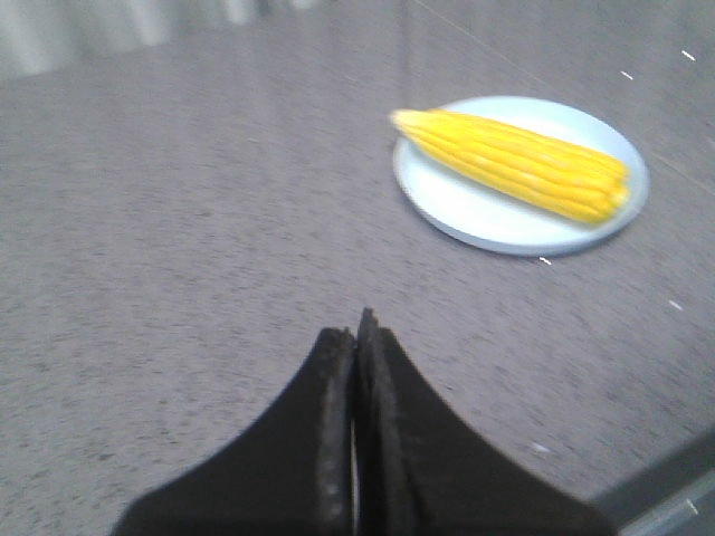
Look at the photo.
- If I'm looking through this camera, how far away is the plate located at (480, 218)?
- roughly 40.6 cm
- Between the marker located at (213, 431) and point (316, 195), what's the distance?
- not visible
- Give a pixel on the corn, and its distance along the optical axis in centimetres.
- (513, 164), 39.3 cm
